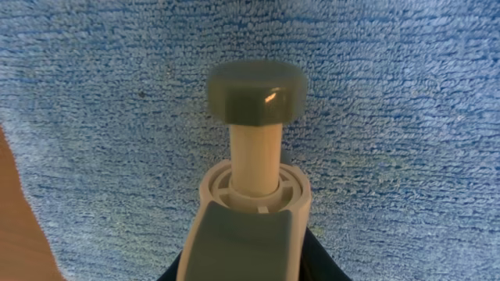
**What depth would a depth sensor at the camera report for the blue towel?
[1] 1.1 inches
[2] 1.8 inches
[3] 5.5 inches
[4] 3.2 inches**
[3] 5.5 inches

